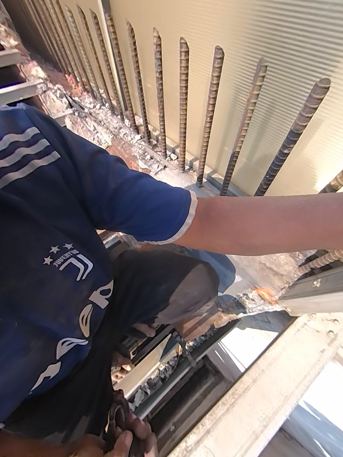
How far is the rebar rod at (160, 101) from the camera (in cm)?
53.0
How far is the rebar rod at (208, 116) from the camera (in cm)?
44.4
